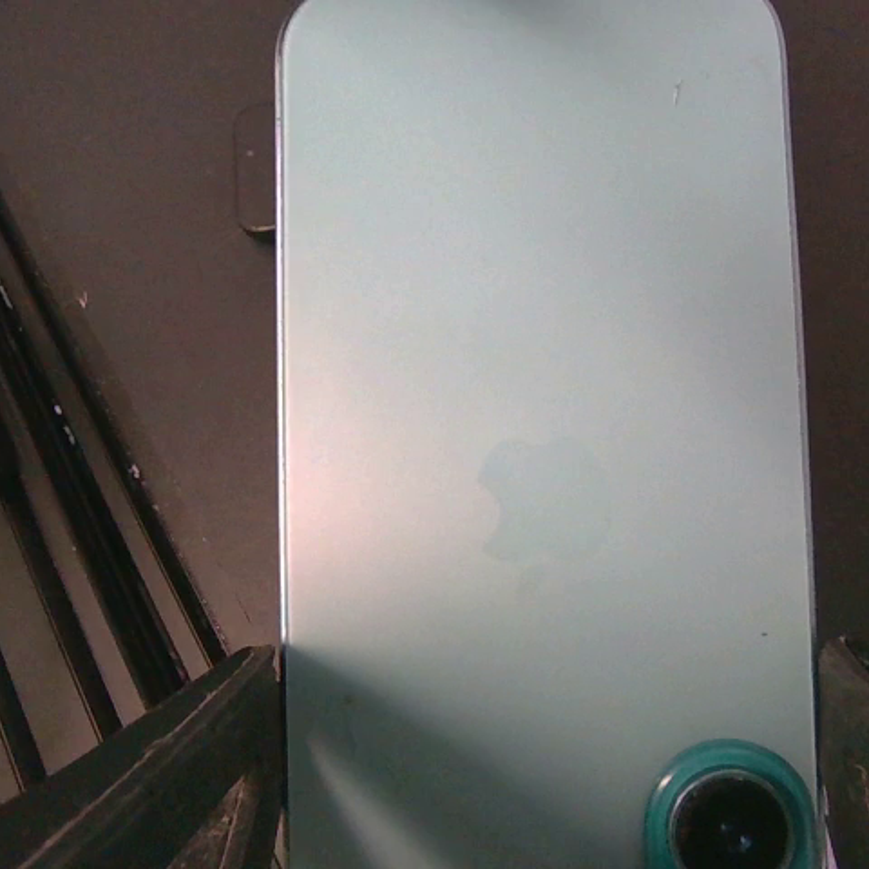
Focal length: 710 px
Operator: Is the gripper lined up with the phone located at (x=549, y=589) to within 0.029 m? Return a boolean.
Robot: True
